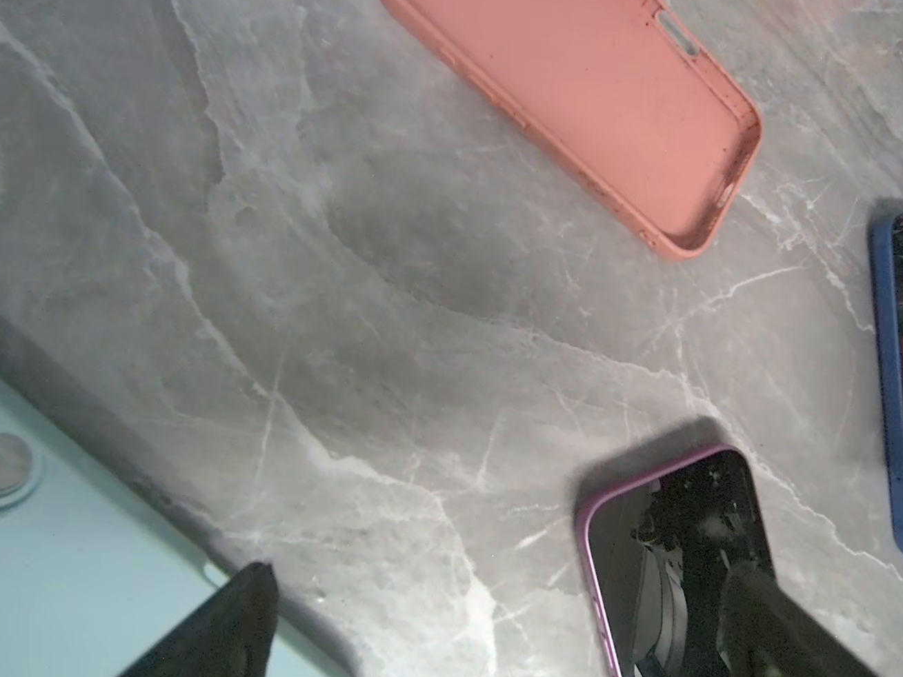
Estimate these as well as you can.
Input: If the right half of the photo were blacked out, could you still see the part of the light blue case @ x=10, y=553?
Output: yes
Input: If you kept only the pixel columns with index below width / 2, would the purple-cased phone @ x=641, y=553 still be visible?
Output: no
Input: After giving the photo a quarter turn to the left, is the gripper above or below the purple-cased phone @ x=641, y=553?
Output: below
